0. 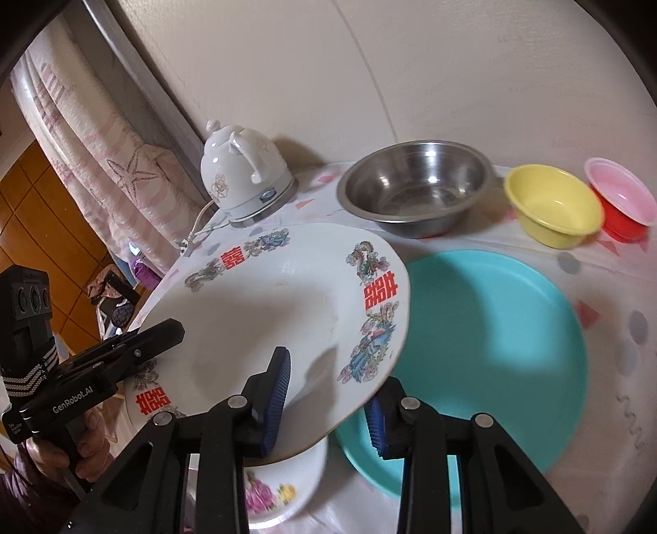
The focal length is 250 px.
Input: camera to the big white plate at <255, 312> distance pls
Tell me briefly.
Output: 0.186 m or so.
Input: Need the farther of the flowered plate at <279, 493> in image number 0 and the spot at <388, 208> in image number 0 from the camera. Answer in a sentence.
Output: My answer is the spot at <388, 208> in image number 0.
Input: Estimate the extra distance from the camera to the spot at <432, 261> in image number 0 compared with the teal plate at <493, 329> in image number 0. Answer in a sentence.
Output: The spot at <432, 261> in image number 0 is 0.054 m farther back.
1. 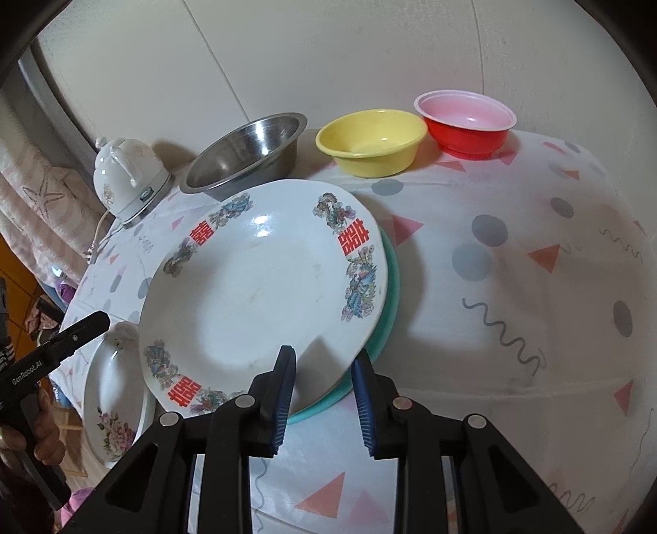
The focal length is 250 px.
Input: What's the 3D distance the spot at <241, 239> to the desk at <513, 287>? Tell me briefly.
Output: Roughly 0.220 m.
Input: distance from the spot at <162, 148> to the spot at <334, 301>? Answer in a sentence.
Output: They're about 0.548 m apart.
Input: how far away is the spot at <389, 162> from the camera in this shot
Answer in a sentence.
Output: That's 0.206 m.
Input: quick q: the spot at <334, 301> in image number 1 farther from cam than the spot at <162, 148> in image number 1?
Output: Nope.
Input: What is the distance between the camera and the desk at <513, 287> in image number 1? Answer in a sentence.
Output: It's about 0.136 m away.
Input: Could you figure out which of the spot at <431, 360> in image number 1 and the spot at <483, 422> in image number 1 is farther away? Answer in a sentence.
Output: The farther one is the spot at <431, 360> in image number 1.
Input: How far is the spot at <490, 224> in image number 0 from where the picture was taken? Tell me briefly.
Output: Around 0.215 m.
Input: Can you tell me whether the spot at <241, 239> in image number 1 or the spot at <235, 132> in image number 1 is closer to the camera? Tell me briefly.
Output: Should be the spot at <241, 239> in image number 1.
